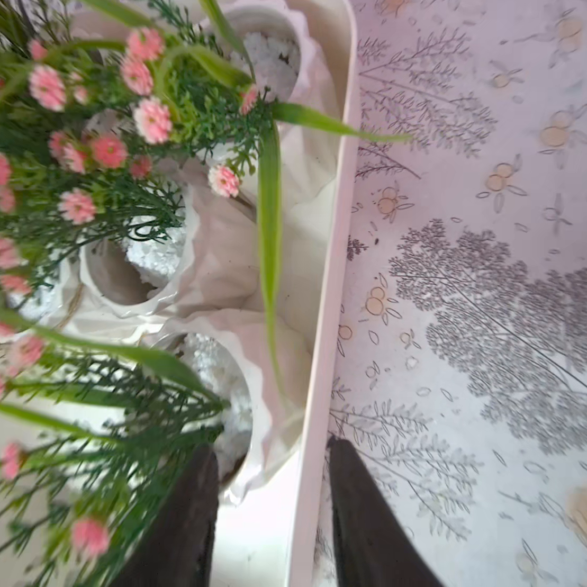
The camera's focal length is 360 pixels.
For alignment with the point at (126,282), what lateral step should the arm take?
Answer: Left: 9.0 centimetres
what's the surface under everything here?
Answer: a pale tablecloth with a plant print
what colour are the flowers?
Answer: The flowers are pink.
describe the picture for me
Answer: Artificial-looking pink flowers and green foliage in white pots sit in a white tray on a patterned surface, with dark gripper fingers at the bottom edge.
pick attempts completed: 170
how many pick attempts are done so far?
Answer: 170 pick attempts have been completed.
